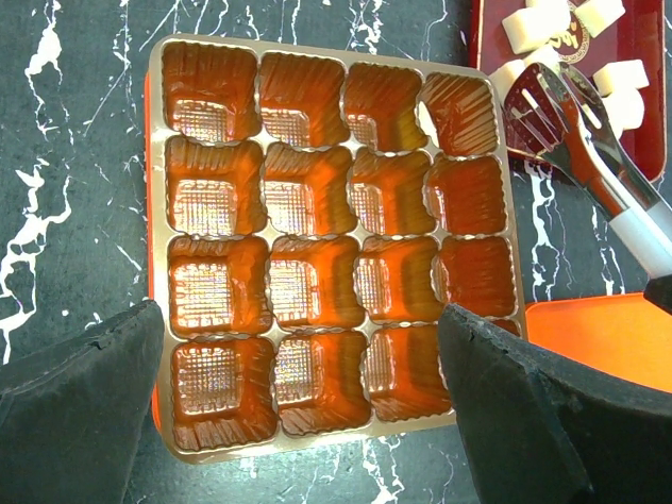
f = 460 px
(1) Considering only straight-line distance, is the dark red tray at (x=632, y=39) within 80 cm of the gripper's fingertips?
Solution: yes
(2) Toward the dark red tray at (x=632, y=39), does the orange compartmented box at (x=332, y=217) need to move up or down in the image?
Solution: up
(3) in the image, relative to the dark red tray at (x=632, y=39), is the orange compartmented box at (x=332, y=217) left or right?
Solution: left
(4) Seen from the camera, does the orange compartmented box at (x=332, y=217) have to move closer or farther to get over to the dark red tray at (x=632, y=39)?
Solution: farther
